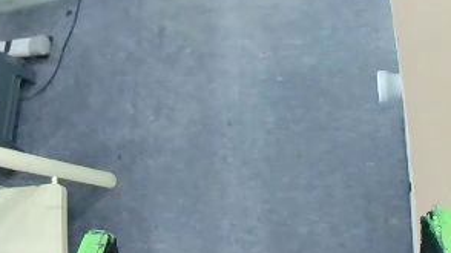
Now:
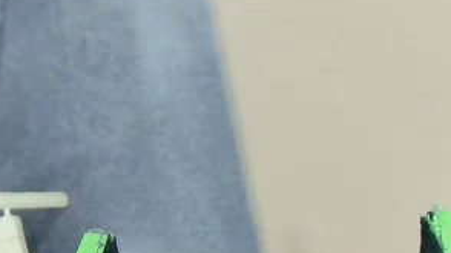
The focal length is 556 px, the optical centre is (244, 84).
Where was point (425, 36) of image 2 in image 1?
out of view
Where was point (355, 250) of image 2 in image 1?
out of view
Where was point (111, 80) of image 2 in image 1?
[182, 72]
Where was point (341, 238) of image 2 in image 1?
out of view
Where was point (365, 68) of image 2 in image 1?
out of view
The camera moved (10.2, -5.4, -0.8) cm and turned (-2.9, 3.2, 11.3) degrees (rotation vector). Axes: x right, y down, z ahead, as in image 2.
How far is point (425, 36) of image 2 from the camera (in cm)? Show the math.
Same point in image 1: out of view, so can't triangulate
Estimated depth: about 42.0 cm
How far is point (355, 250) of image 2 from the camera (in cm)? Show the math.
Same point in image 1: out of view, so can't triangulate
Estimated depth: about 39.3 cm
